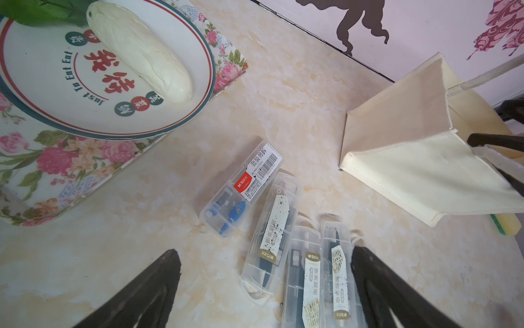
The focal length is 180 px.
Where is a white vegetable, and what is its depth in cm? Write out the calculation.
Position in the image: (139, 51)
Endpoints: (127, 65), (156, 36)
Apparent span = √((156 − 127)² + (65 − 36)²) = 41 px
Actual span ≈ 4.1 cm
Distance = focal length × actual span / apparent span = 180 × 4.1 / 41 = 18.0 cm
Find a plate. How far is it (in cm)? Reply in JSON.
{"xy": [56, 85], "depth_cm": 18.1}
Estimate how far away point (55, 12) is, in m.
0.192
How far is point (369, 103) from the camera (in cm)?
32.2
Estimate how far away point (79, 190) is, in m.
0.170
